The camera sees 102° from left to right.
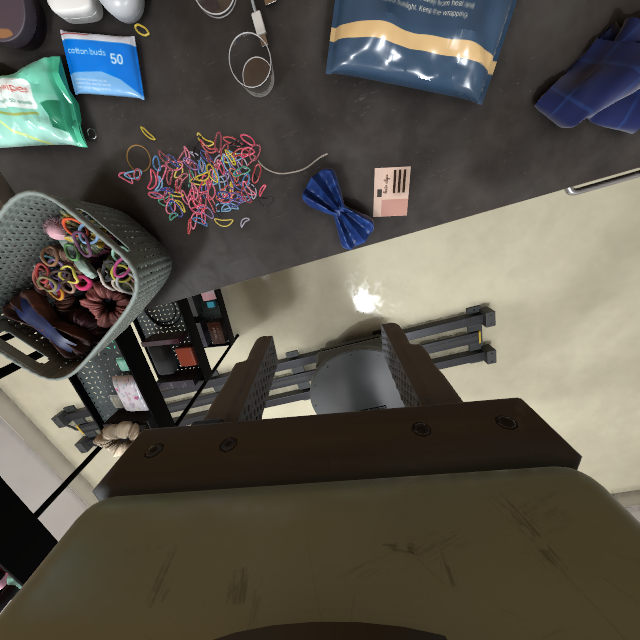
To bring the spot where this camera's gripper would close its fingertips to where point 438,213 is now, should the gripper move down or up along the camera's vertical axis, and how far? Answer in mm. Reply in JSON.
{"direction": "up", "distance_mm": 155}

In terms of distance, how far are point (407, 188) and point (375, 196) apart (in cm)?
4.1

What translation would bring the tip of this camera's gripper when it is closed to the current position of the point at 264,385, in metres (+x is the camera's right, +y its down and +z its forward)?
(-0.034, 0.019, -0.030)

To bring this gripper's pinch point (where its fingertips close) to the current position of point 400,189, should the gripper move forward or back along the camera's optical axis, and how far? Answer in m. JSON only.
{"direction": "forward", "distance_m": 0.165}

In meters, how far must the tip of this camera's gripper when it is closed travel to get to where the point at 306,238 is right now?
0.230

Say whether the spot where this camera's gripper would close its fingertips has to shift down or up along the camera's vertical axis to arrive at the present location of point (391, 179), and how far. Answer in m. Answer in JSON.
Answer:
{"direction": "up", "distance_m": 0.191}

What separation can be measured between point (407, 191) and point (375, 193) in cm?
4.0

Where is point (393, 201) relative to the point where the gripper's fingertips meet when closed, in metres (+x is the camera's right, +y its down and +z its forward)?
(0.090, -0.168, 0.171)

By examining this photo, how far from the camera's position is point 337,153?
0.315 m

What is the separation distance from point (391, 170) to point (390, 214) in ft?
0.166

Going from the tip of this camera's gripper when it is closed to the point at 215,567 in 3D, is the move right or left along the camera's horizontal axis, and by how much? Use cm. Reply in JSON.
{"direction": "left", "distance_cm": 2.3}

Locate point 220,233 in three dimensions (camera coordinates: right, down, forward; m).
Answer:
(-0.136, -0.118, 0.353)

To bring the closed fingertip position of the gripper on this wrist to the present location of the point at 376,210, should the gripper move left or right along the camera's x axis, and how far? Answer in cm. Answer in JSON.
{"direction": "right", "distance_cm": 6.9}

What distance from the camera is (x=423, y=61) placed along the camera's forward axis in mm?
252

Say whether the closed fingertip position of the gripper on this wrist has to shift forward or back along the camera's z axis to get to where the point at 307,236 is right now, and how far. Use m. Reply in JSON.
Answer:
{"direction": "forward", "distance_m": 0.190}

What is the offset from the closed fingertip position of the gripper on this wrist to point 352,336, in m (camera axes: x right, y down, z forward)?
(0.145, 0.061, 1.030)

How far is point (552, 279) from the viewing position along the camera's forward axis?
1076mm

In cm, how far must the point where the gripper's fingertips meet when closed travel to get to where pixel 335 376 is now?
85.6

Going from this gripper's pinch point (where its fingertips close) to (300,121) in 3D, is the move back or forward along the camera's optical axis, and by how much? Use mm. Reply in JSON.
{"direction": "forward", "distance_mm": 139}

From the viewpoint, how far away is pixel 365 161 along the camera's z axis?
31.8 cm
